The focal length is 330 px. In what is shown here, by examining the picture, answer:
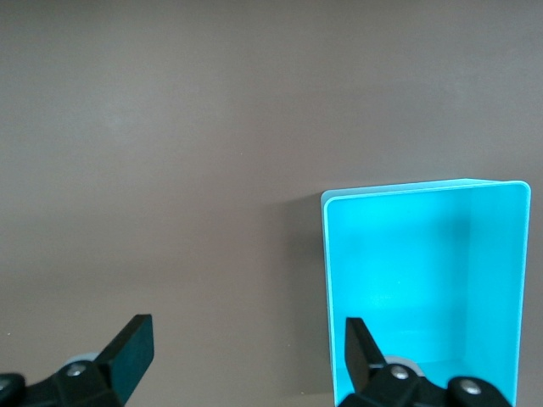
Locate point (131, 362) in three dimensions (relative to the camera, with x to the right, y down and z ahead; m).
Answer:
(-0.055, 0.061, 0.127)

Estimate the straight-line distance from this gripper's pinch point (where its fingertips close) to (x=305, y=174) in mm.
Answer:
338

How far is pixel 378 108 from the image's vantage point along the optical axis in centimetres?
46.1

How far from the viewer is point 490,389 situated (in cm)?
9.5

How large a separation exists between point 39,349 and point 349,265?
20.80 inches

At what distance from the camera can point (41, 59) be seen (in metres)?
0.45

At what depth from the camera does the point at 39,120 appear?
0.47m

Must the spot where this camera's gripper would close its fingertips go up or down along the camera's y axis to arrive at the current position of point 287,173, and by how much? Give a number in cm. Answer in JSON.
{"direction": "up", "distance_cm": 10.6}

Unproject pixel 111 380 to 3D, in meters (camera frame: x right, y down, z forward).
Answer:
(-0.056, 0.061, 0.113)

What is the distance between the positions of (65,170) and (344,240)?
0.43 m

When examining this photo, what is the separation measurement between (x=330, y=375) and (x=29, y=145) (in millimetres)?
590

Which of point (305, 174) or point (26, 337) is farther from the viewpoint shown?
point (26, 337)

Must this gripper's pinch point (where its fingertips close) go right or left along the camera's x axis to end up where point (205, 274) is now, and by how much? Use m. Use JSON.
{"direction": "left", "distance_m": 0.095}

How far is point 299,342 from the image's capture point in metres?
0.53

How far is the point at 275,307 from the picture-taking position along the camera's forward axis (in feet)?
1.71

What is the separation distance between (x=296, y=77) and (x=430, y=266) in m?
0.35

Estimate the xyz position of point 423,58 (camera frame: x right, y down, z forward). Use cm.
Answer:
(20.7, -20.1, 44.8)

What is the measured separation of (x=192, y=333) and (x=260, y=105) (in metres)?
0.38

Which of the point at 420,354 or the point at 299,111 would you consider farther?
the point at 420,354

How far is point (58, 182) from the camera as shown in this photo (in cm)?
48.6

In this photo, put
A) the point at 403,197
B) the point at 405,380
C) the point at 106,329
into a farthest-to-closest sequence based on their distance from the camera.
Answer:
1. the point at 106,329
2. the point at 403,197
3. the point at 405,380

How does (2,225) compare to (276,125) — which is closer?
(276,125)

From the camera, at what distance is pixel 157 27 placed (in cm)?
44.3

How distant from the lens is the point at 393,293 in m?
0.52

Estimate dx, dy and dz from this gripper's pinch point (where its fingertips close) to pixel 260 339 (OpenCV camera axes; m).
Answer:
(-0.010, 0.160, 0.369)

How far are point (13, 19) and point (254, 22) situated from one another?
327 millimetres

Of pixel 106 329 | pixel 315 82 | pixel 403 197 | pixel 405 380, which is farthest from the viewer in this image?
pixel 106 329
